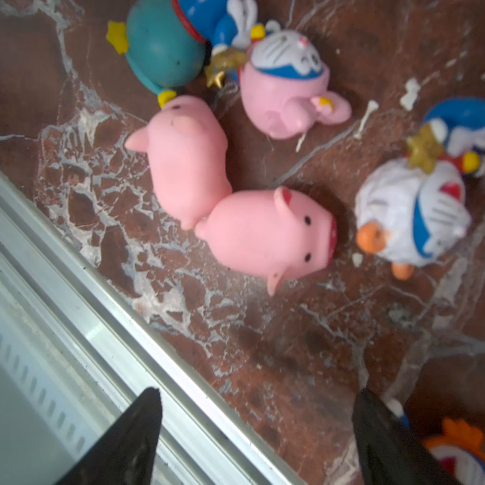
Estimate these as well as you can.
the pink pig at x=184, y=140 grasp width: 34 mm
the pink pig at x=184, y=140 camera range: 100 mm
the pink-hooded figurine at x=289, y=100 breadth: 28 mm
